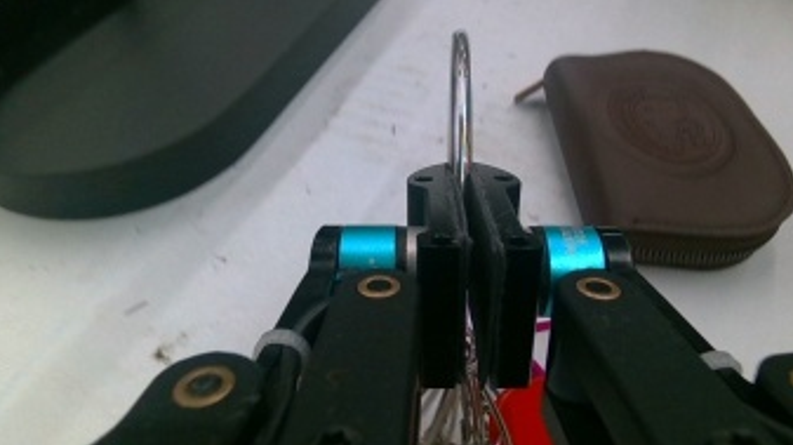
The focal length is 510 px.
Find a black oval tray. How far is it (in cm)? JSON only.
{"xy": [114, 76], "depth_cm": 26.2}
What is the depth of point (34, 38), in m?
0.27
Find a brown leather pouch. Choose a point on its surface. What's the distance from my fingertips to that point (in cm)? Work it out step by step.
Where the fingertips would meet: at (457, 236), depth ≈ 11.4 cm
Brown leather pouch: at (683, 180), depth ≈ 20.0 cm
Ahead = object depth - fingertip depth = 20.0 - 11.4 = 8.6 cm
Right of the fingertips ≈ 9.6 cm
Down from the fingertips ≈ -1.6 cm
Total distance = √(ahead² + right² + down²) = √(8.6² + 9.6² + (-1.6)²) = 13.0 cm
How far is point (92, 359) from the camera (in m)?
0.18
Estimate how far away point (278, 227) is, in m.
0.21
